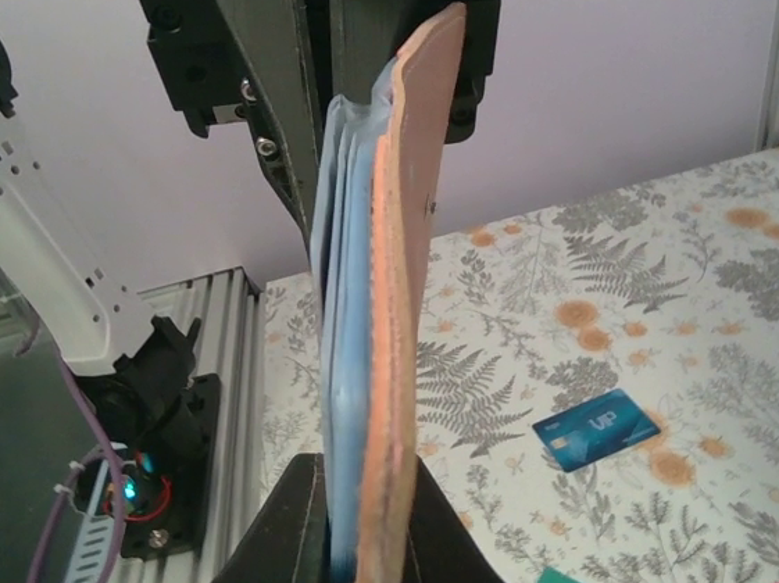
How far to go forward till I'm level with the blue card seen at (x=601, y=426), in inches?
Still 12.5 in.
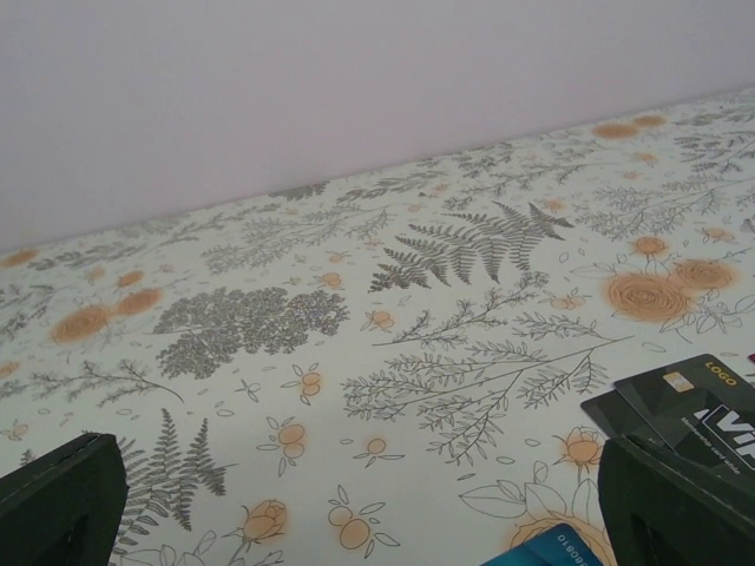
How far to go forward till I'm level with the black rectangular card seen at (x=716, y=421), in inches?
Still 4.0 in.
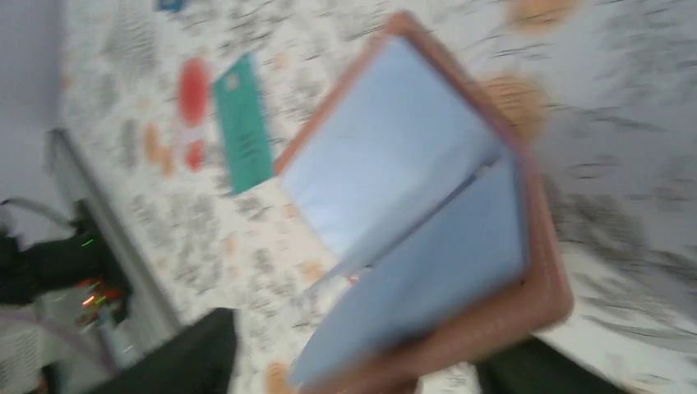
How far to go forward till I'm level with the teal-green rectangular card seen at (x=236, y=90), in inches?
Still 6.9 in.
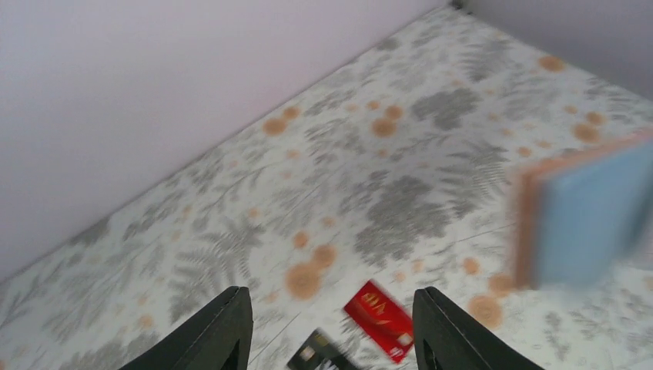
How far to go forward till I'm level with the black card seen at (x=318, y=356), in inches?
Still 7.2 in.
